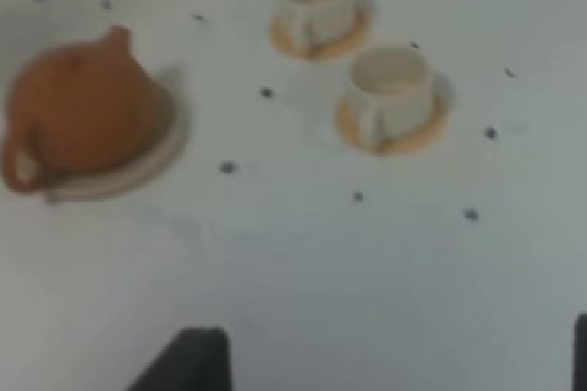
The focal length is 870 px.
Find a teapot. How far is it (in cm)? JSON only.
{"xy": [80, 112], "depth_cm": 52.1}
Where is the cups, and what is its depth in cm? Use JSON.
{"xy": [393, 86], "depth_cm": 58.0}
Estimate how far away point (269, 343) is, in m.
0.475
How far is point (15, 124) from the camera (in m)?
0.526
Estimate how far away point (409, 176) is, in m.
0.557
